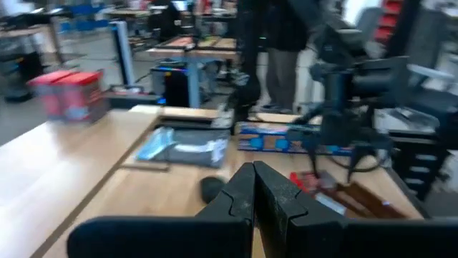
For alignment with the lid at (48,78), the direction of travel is left.
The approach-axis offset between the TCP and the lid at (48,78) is 29.9 centimetres.
